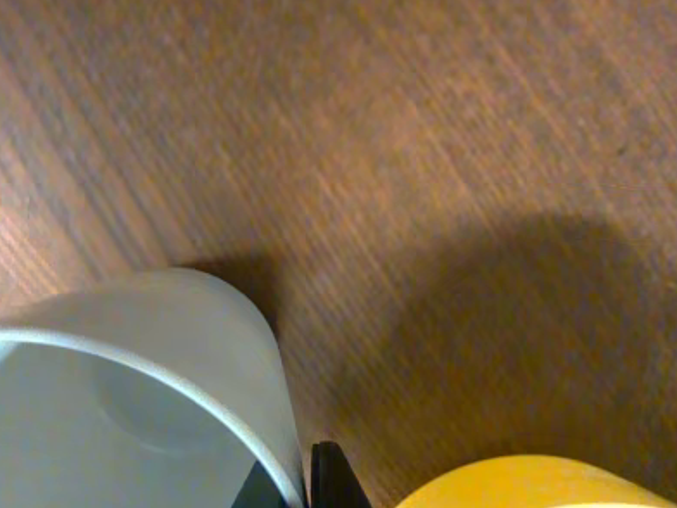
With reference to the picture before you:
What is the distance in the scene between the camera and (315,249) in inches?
6.13

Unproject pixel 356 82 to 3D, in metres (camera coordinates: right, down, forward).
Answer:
(0.005, -0.046, 0.151)

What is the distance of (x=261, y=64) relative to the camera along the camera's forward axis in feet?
0.492

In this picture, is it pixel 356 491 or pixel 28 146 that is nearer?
pixel 356 491

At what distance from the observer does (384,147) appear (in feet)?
0.503

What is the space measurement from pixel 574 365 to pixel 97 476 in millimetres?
132

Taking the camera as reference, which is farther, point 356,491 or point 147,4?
point 147,4

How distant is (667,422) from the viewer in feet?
0.538

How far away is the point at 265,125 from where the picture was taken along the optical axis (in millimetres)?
152

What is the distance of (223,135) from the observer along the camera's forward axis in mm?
152

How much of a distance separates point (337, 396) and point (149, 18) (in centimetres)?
11.6

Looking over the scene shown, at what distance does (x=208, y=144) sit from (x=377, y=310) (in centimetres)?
6.5

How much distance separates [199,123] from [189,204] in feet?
0.072

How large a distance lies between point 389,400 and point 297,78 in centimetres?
9.3

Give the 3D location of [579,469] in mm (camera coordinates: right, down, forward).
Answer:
(65, 59, 154)

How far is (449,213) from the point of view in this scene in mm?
156

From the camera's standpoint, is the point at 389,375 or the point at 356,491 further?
the point at 389,375

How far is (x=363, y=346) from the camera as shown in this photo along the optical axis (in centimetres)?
15.9

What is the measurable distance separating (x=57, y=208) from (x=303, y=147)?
7.0 centimetres

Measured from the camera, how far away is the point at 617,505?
11.4cm

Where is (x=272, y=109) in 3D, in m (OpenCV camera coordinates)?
(-0.018, -0.039, 0.151)
